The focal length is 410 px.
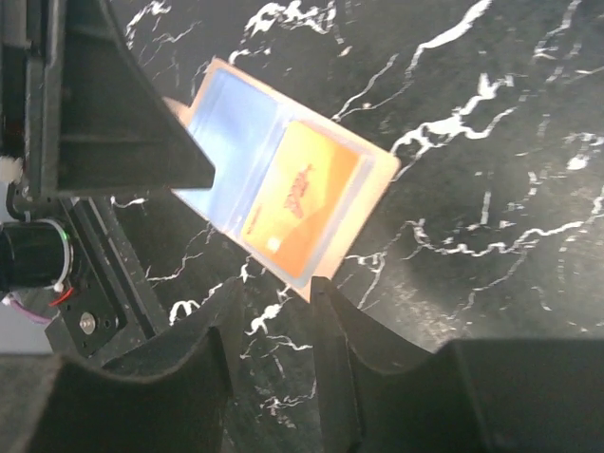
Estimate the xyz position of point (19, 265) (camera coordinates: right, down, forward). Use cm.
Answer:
(-23.3, 3.2, 32.5)

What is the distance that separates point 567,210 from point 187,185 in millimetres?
185

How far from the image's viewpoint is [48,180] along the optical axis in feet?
0.489

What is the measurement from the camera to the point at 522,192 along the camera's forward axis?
0.699ft

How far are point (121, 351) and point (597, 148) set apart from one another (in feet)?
1.213

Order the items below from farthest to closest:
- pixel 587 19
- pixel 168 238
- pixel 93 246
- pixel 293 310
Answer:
pixel 93 246, pixel 168 238, pixel 293 310, pixel 587 19

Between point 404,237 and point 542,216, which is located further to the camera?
point 404,237

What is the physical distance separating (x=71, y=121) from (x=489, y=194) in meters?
0.200

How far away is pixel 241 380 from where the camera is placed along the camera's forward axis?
0.974 ft

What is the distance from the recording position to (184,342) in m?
0.080

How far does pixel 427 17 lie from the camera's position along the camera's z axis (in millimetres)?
231

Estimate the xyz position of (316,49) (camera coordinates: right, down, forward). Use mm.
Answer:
(9, -112, 262)

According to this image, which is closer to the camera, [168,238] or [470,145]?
[470,145]

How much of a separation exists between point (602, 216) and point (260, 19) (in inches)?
9.13

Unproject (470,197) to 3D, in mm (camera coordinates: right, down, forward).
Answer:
(90, -16, 224)

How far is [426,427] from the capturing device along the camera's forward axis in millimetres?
44

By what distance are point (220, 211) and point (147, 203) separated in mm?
85

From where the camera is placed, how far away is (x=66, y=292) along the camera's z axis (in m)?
0.377

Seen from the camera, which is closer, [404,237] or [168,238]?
[404,237]

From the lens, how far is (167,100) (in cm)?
32.1

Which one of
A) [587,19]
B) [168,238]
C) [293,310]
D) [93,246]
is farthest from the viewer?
[93,246]

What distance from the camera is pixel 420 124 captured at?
0.235m

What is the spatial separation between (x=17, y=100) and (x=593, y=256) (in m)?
0.256
